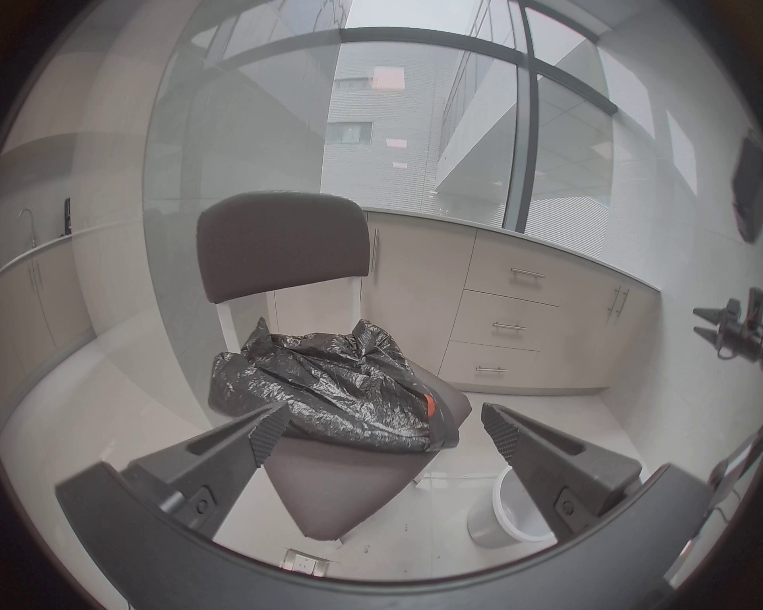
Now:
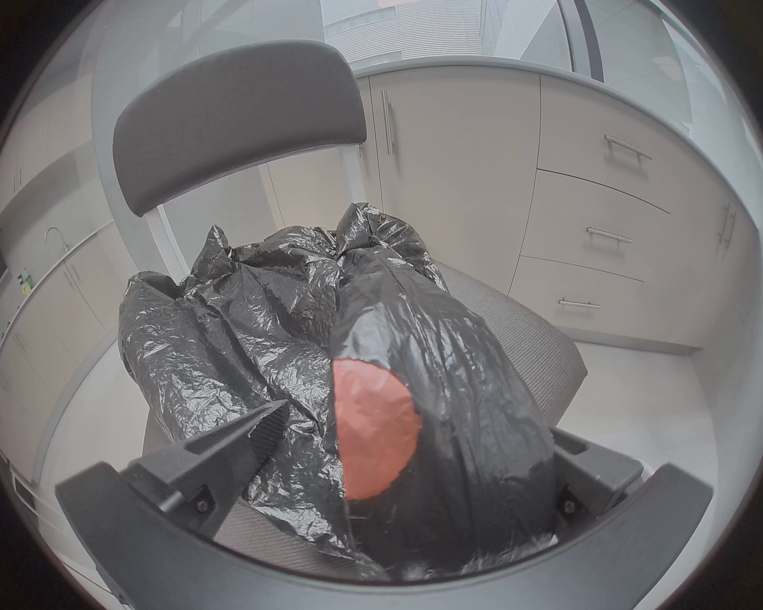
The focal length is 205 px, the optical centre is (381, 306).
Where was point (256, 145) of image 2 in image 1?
[310, 277]
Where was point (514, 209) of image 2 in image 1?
[447, 313]
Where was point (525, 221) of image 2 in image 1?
[453, 320]
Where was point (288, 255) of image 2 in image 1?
[340, 356]
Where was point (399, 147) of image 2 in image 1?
[379, 266]
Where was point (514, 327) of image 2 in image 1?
[440, 392]
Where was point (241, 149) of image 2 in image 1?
[301, 279]
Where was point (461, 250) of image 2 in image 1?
[410, 336]
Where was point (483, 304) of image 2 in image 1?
[427, 382]
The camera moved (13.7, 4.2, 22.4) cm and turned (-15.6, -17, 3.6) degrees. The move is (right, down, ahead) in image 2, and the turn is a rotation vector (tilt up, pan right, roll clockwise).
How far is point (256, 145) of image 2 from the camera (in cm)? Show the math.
In image 1: (310, 277)
Lens distortion: too large to triangulate
Depth: about 20.7 cm
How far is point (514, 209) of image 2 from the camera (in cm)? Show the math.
In image 1: (447, 313)
Lens distortion: too large to triangulate
Depth: about 41.2 cm
